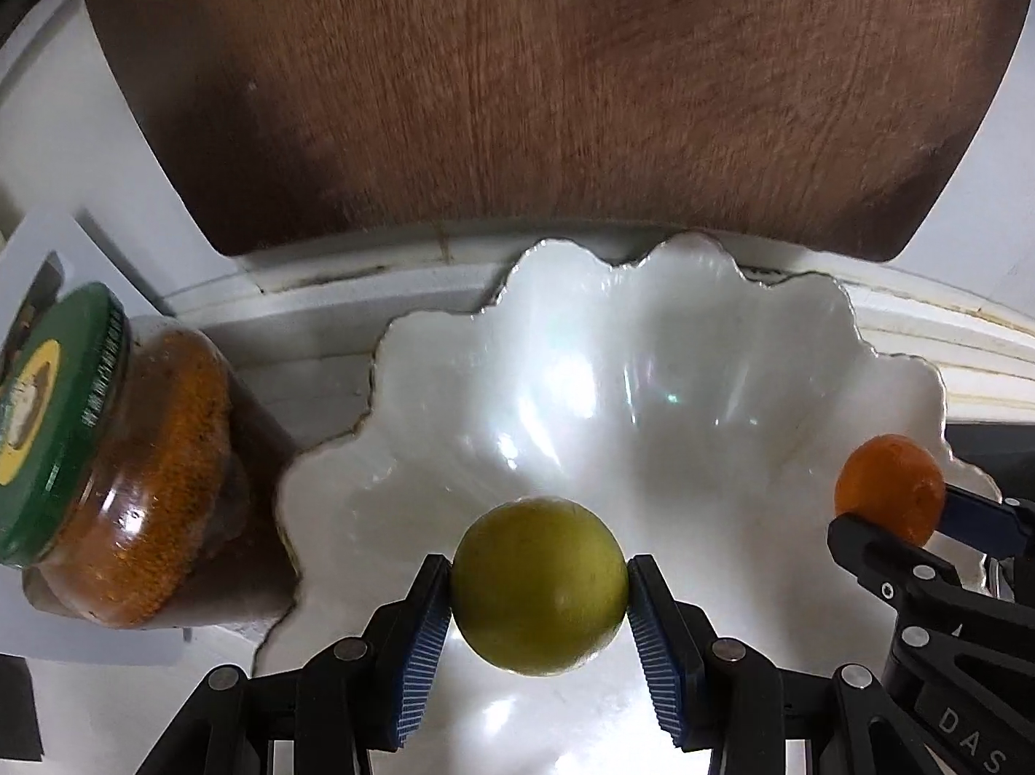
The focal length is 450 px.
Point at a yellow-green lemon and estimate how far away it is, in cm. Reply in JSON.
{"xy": [540, 575], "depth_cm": 9.4}
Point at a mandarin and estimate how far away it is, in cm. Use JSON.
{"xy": [888, 485], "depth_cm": 11.0}
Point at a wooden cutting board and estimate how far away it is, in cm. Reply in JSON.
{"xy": [543, 88], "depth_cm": 8.6}
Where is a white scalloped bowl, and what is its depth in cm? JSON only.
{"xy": [615, 394], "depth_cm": 18.7}
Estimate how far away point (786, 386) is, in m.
0.179
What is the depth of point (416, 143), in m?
0.100
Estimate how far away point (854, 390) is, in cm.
16.3
